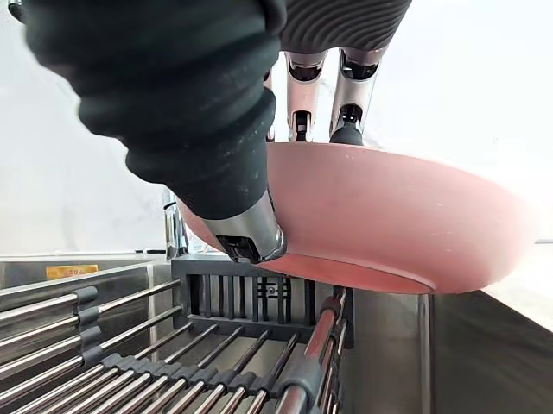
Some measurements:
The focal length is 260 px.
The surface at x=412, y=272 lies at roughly ten centimetres from the camera.
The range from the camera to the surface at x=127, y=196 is fifty-three centimetres.
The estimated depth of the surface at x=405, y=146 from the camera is forty-one centimetres.
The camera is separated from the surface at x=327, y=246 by ten centimetres.
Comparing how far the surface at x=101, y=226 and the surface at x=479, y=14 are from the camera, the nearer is the surface at x=479, y=14.
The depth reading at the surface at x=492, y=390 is fifteen centimetres.
